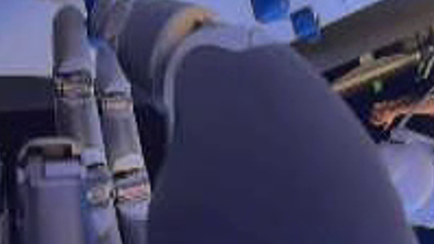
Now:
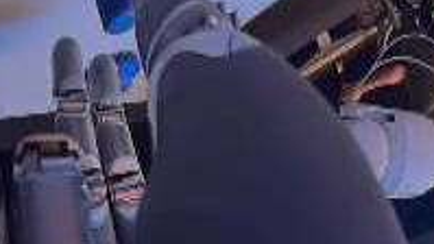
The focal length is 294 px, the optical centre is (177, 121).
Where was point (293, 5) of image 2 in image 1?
[363, 19]
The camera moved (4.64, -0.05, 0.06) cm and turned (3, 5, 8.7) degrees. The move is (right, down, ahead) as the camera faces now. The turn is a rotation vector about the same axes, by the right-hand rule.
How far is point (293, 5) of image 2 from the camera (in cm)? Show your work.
Match in image 1: (363, 19)
Lens distortion: too large to triangulate
Depth ≈ 37.0 cm
